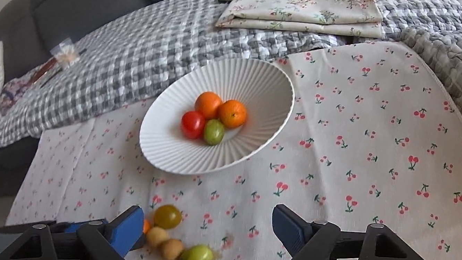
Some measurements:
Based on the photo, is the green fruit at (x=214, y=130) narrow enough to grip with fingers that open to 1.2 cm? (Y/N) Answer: N
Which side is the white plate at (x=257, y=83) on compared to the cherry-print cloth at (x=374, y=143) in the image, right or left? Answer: left
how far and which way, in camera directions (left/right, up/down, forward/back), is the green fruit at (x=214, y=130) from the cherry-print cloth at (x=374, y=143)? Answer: left by 18.2 cm, up by 1.6 cm, forward by 7.6 cm
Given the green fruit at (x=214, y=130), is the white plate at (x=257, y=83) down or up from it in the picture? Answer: up
